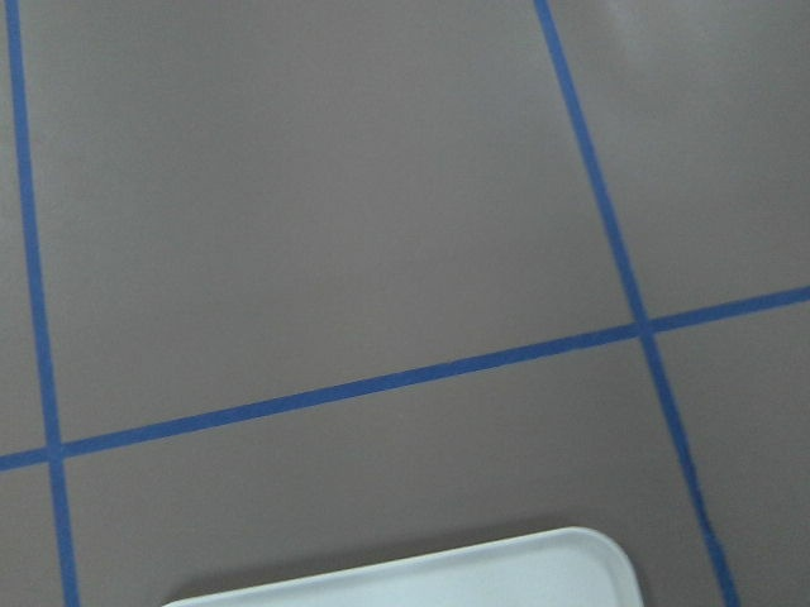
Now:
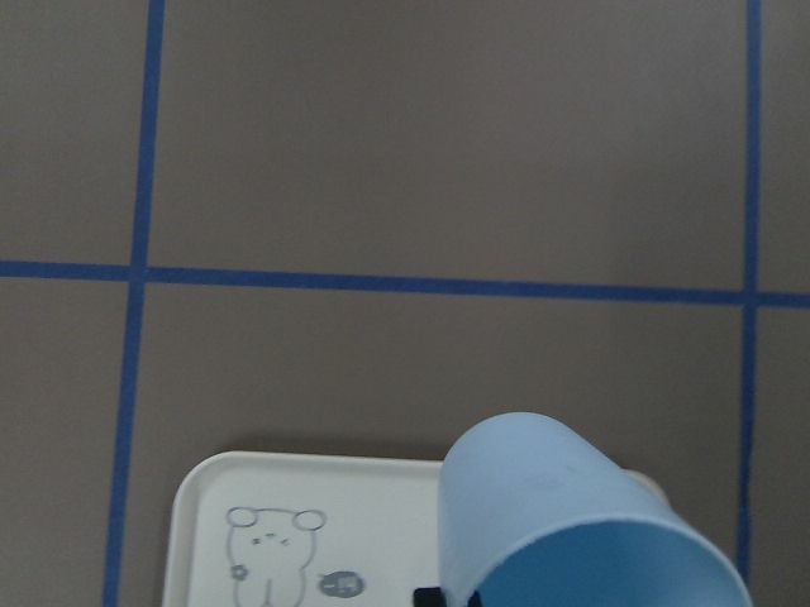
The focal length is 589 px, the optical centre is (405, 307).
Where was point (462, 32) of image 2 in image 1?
out of view
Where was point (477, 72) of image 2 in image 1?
out of view
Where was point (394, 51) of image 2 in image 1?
out of view
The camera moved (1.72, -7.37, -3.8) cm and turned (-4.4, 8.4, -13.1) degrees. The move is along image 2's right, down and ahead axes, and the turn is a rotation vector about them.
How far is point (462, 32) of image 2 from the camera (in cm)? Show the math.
In image 1: out of view, so can't triangulate
Estimated depth: about 39.7 cm
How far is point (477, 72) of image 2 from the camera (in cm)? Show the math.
In image 1: out of view, so can't triangulate
Estimated depth: about 39.6 cm
